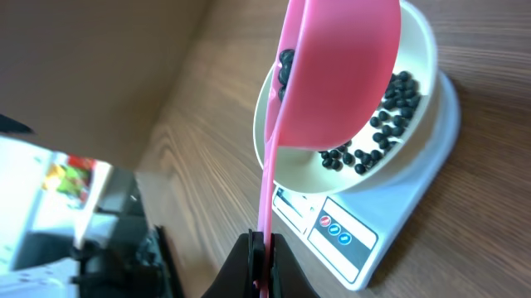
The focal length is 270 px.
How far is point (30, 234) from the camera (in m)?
2.257
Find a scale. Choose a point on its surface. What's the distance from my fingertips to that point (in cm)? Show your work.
Where the fingertips would meet: at (262, 247), depth ≈ 9.5 cm
Scale: at (347, 224), depth ≈ 25.8 cm
Ahead = object depth - fingertip depth = 25.8 - 9.5 = 16.3 cm
Right of the fingertips ≈ 8.1 cm
Down from the fingertips ≈ 3.9 cm
Straight-line distance = √(ahead² + right² + down²) = √(16.3² + 8.1² + 3.9²) = 18.6 cm
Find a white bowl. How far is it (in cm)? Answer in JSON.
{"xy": [303, 177], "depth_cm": 25.4}
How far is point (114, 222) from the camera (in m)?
2.395
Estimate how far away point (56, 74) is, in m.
0.750
